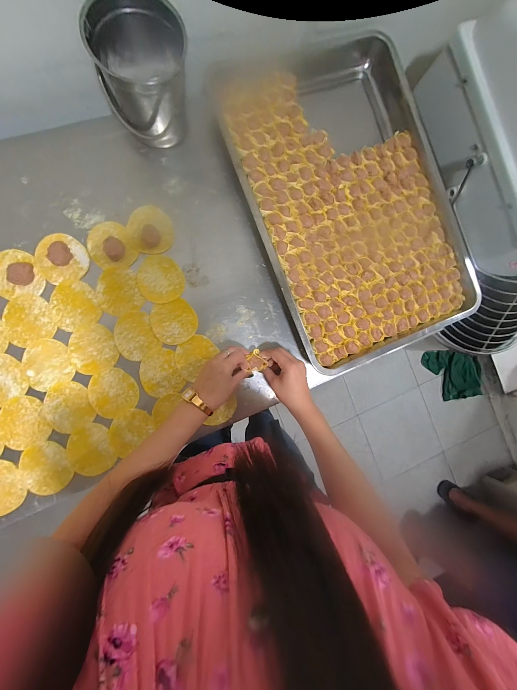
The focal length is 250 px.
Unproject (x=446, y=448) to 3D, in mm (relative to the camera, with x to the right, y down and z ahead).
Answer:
(1044, 575, 1414)

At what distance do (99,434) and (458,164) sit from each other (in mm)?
918

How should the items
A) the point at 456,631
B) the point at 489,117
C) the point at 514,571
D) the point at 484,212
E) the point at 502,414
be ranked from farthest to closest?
1. the point at 502,414
2. the point at 514,571
3. the point at 484,212
4. the point at 489,117
5. the point at 456,631

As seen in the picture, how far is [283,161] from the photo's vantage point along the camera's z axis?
1.570 ft

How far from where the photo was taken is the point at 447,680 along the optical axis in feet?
0.460

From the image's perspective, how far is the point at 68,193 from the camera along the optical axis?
44.2 centimetres

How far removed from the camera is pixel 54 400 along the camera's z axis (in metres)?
0.434

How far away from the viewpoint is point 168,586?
157 mm

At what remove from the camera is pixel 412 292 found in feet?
1.662

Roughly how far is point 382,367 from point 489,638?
1.323m

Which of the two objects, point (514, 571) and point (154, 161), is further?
point (514, 571)

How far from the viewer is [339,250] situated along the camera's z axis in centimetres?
48.9

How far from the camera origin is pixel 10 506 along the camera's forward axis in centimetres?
41.9

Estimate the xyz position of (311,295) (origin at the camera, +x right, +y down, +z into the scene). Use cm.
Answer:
(10.0, -9.3, 47.9)

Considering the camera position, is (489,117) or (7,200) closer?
(7,200)

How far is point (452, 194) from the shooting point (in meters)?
0.585

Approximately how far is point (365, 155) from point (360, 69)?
20.7 cm

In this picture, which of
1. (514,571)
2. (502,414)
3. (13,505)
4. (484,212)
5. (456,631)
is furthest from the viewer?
(502,414)

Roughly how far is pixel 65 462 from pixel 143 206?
18.43 inches

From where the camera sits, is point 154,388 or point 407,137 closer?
point 154,388

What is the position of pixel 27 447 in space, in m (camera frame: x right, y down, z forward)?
(-0.385, 0.171, 0.425)

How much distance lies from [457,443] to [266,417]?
1294 mm

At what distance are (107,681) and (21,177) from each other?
62.9 cm
